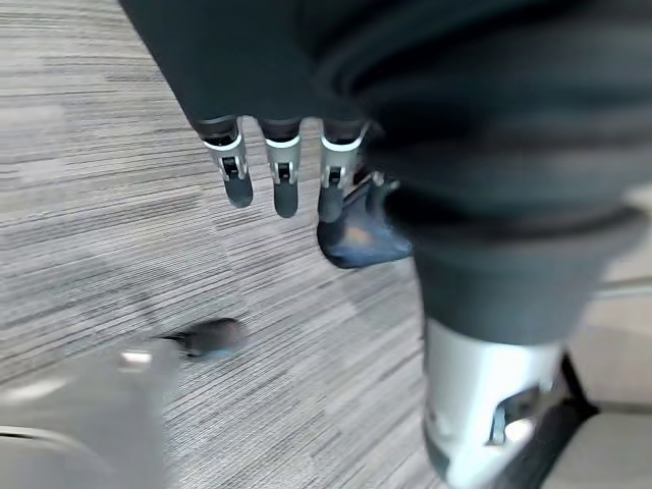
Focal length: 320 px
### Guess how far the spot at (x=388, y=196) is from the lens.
82 mm

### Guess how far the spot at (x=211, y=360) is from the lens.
570 mm

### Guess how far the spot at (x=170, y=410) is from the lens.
526 mm

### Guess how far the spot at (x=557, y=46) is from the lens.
43 mm

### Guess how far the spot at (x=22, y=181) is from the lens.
488 mm

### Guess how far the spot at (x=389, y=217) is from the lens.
81 mm

